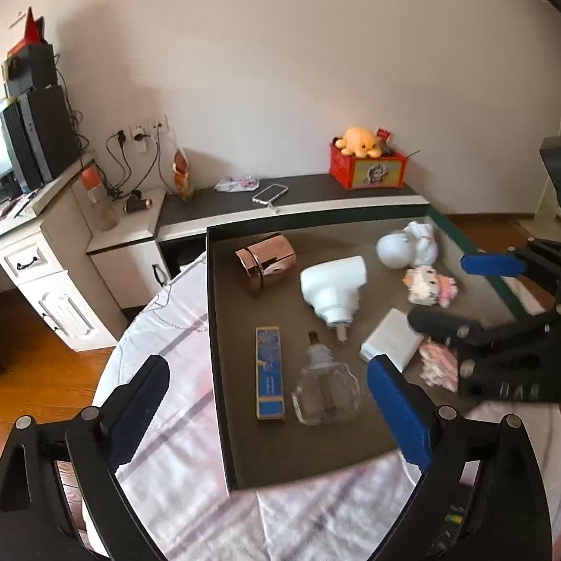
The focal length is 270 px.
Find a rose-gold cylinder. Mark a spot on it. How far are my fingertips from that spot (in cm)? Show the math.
Where the fingertips would meet: at (265, 353), depth ≈ 13.1 cm
Rose-gold cylinder: at (268, 260), depth ≈ 24.2 cm
Ahead = object depth - fingertip depth = 24.2 - 13.1 = 11.1 cm
Right of the fingertips ≈ 0.3 cm
Down from the fingertips ≈ -5.6 cm
Total distance = sqrt(ahead^2 + right^2 + down^2) = sqrt(11.1^2 + 0.3^2 + (-5.6)^2) = 12.4 cm
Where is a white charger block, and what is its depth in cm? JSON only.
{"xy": [393, 338], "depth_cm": 19.5}
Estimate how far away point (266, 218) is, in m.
0.266
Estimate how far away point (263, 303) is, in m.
0.255
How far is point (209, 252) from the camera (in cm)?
23.9
